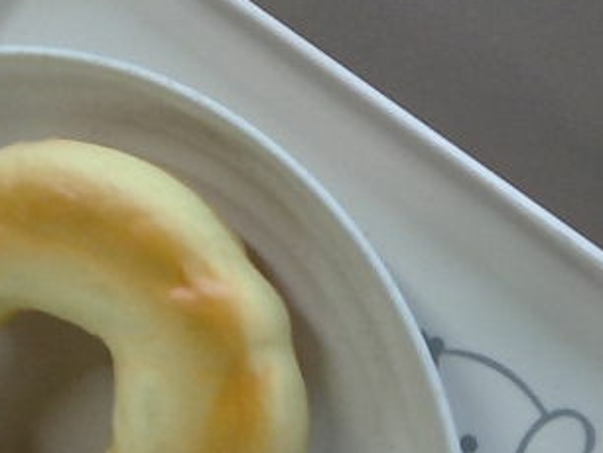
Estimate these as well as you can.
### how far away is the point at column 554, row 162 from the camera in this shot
Around 0.187 meters.

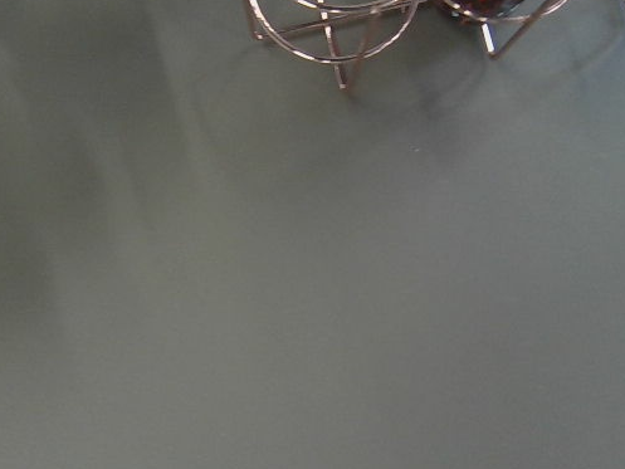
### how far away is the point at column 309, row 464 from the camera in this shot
Around 0.341 meters.

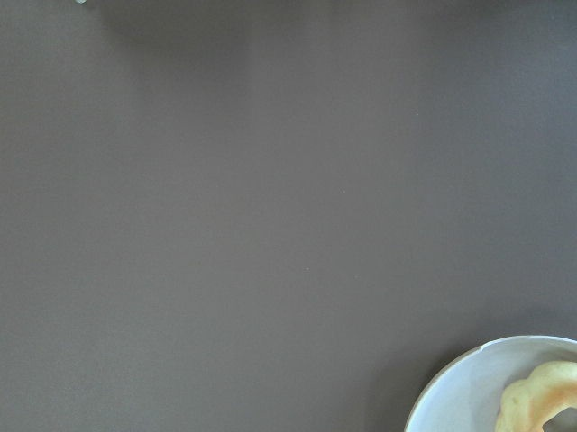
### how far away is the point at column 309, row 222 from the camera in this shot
Around 0.322 meters.

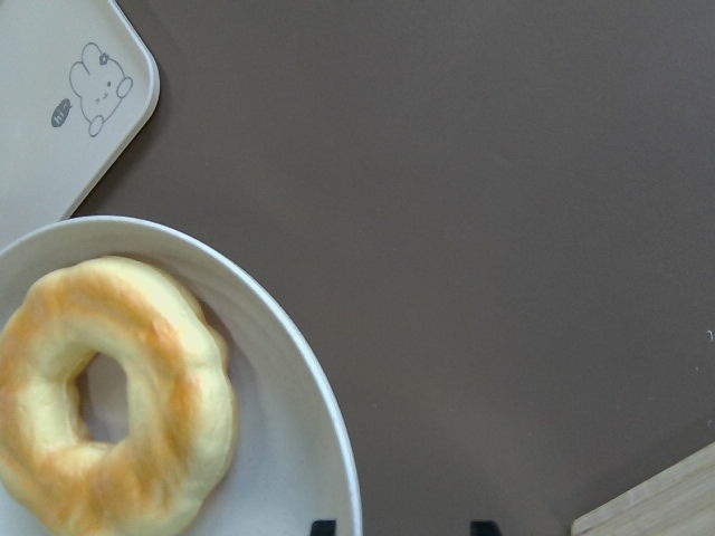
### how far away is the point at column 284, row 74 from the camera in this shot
Around 0.338 meters.

